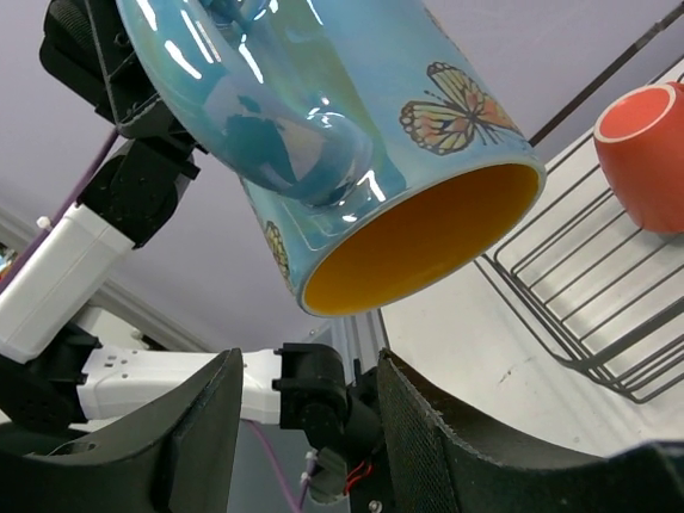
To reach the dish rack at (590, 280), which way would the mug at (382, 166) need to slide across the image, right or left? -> Right.
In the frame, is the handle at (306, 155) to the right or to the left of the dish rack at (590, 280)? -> Left.
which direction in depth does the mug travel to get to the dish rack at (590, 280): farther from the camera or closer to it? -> Farther.
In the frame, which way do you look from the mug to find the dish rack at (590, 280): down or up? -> Down.
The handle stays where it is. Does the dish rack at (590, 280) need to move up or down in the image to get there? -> Up.
